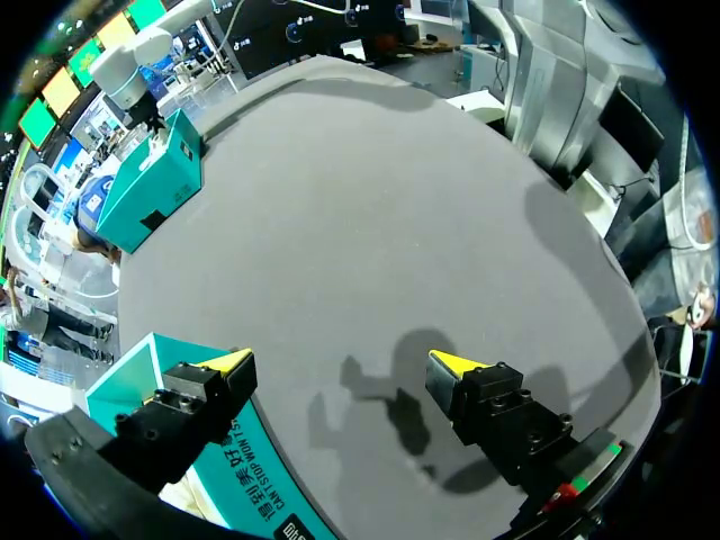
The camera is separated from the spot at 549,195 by 29.3 centimeters.
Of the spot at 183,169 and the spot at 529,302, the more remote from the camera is the spot at 183,169.
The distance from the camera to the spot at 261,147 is 47.3 centimeters.
